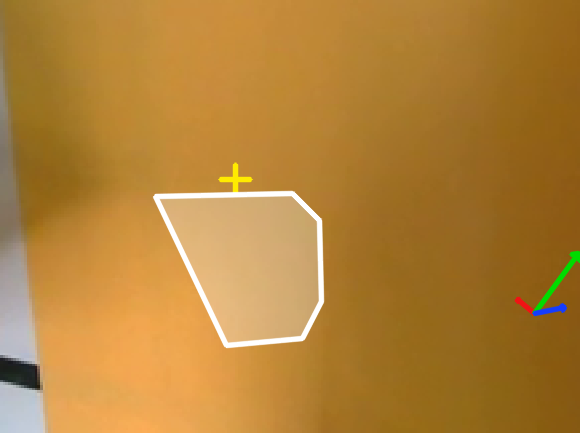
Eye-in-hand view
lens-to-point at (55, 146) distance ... 10.9 centimetres.
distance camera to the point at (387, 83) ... 7.4 centimetres.
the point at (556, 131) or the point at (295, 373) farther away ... The point at (295, 373).
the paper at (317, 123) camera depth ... 8.1 centimetres.
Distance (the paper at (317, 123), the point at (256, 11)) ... 1.2 centimetres.
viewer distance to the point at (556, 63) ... 6.4 centimetres.
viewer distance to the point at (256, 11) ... 8.3 centimetres.
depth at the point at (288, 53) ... 8.1 centimetres.
